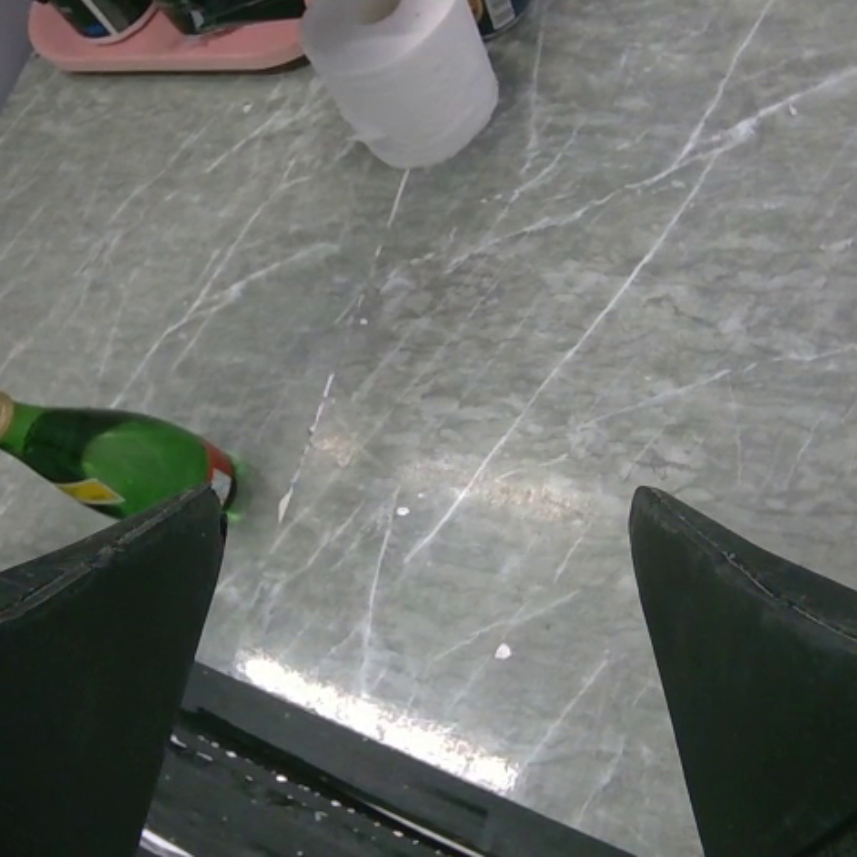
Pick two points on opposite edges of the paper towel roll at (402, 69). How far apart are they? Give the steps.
Physical span ≈ 10.7 cm
Opposite edges: (334, 94), (481, 40)
Apparent span = sqrt((481 - 334)^2 + (94 - 40)^2) = 157 px
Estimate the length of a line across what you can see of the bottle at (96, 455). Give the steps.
Physical span ≈ 5.4 cm
Opposite edges: (88, 504), (104, 410)
Apparent span = sqrt((104 - 88)^2 + (504 - 410)^2) = 95 px
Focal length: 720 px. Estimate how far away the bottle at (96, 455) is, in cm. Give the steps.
Depth = focal length * physical span / apparent span = 720 * 5.4 / 95 = 40.9 cm
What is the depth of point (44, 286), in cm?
63.7
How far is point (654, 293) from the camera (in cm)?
44.7
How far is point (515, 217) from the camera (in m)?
0.497
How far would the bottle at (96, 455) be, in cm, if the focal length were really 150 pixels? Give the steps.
Depth = focal length * physical span / apparent span = 150 * 5.4 / 95 = 8.5 cm
